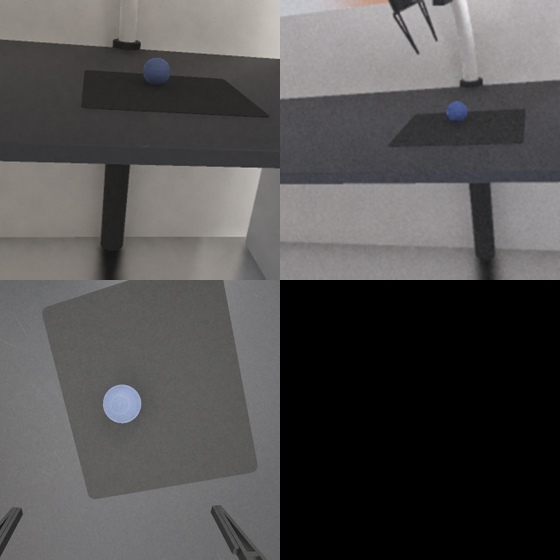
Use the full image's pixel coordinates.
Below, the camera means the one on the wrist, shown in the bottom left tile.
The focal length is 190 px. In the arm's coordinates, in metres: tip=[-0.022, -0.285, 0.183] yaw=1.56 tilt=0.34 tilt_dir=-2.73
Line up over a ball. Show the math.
Ball: at (122, 403)
Where the gripper would land: (136, 437)
Gap right in the picture ≈ -0.018 m
Gap up in the picture ≈ 0.056 m
Picture right, in the arm's axes = (cos(yaw), sin(yaw)) = (cos(1.56), sin(1.56)) = (0.011, 1.000)
Picture up, in the arm's axes = (-sin(yaw), cos(yaw)) = (-1.000, 0.011)
Move = gap right * picture right + gap up * picture up = -0.018 * (0.011, 1.000) + 0.056 * (-1.000, 0.011) = (-0.056, -0.017) m
Target = tip + move = (-0.022, -0.285) + (-0.056, -0.017) = (-0.078, -0.302) m
Distance to move = sqrt((-0.056)^2 + (-0.017)^2) = 0.059 m
Already lined up (within 0.02 m)? 0.059 >= 0.02, so no
